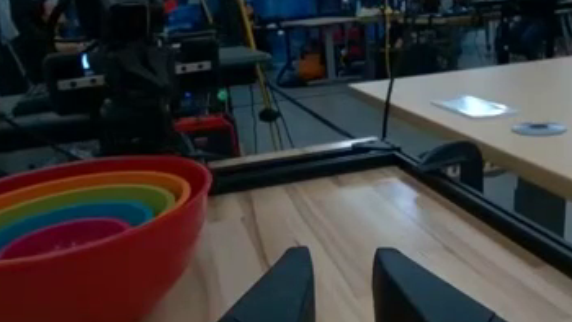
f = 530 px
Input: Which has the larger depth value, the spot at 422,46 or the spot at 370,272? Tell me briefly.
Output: Probably the spot at 422,46.
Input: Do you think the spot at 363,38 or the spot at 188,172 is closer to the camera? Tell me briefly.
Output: Looks like the spot at 188,172.
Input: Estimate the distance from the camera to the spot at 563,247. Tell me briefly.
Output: Estimated at 47 centimeters.
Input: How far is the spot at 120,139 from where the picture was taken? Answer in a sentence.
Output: I'd say 71 centimeters.
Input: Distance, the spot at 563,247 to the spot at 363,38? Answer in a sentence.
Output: My estimate is 504 centimeters.
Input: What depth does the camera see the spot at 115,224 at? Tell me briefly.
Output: About 52 centimeters from the camera.
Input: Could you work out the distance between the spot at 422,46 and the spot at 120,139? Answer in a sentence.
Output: It comes to 439 centimeters.
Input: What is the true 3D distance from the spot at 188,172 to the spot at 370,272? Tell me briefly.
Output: Best guess: 21 centimeters.
